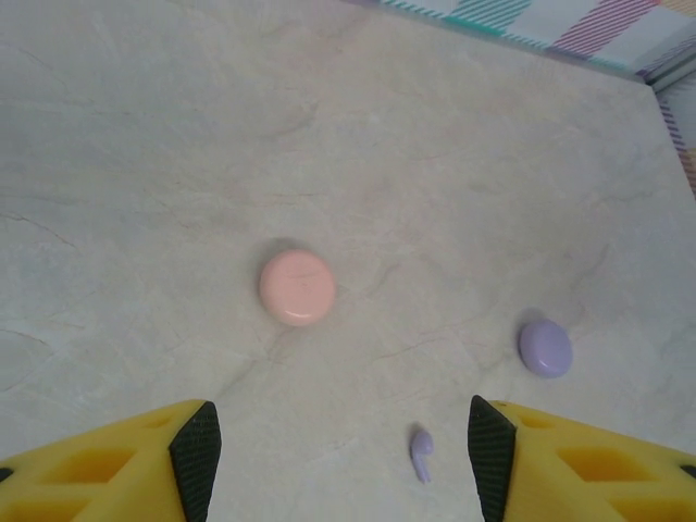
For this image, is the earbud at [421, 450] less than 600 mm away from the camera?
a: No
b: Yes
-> b: Yes
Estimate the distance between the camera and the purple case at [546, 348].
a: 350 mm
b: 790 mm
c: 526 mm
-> a: 350 mm
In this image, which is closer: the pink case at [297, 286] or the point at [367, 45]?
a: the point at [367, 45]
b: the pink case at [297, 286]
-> b: the pink case at [297, 286]
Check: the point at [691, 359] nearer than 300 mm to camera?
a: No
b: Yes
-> a: No
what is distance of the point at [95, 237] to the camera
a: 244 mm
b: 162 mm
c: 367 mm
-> a: 244 mm
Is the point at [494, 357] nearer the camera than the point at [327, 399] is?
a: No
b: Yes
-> a: No
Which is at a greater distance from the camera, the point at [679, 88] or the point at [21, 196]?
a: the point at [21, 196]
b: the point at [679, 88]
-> b: the point at [679, 88]
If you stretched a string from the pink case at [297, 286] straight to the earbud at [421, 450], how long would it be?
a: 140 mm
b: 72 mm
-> a: 140 mm
